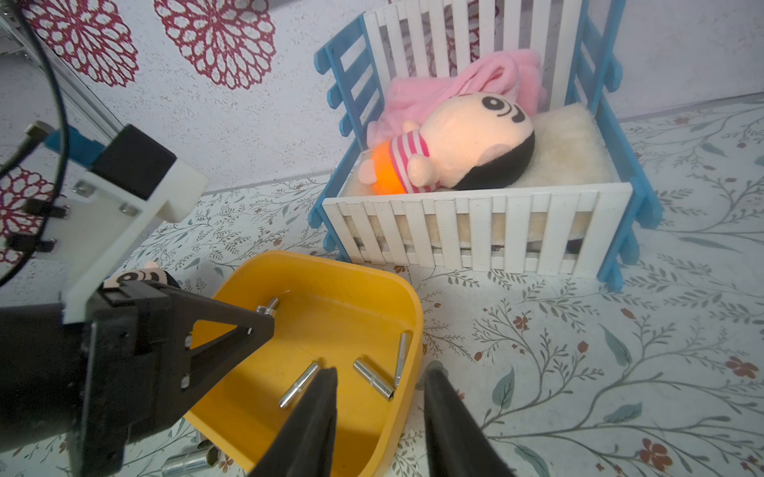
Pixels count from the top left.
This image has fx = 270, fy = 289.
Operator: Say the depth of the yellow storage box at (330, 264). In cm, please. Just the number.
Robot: 29.0
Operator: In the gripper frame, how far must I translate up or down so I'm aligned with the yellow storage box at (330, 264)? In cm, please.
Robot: down: 7.0
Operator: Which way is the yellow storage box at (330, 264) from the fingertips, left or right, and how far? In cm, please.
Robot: left: 5.3
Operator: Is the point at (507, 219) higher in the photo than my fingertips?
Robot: yes
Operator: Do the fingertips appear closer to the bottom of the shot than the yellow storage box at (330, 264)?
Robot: yes
